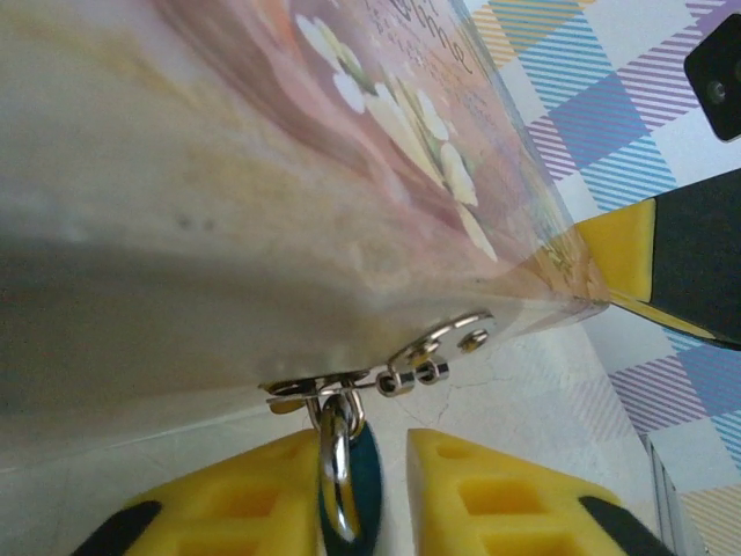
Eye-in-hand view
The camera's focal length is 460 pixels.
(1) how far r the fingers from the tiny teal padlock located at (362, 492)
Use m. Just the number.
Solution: 0.009
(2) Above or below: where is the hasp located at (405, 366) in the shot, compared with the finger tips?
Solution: above
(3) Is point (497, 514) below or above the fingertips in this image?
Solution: below
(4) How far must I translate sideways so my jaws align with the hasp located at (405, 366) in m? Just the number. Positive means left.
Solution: -0.006
